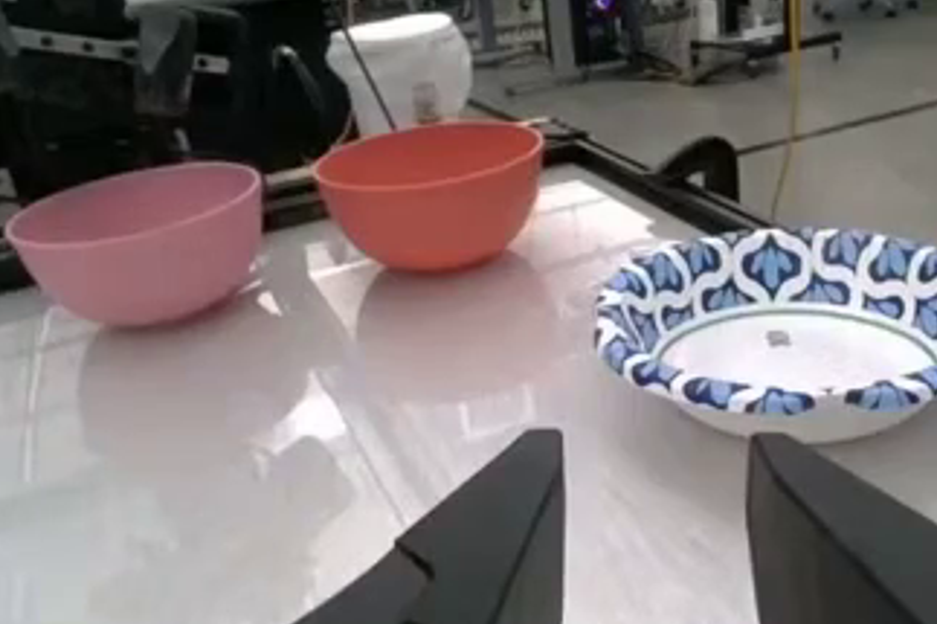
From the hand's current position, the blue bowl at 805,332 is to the right.
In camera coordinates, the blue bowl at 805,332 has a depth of 18 inches.
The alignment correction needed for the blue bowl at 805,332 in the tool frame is 4 inches right and 5 inches down.
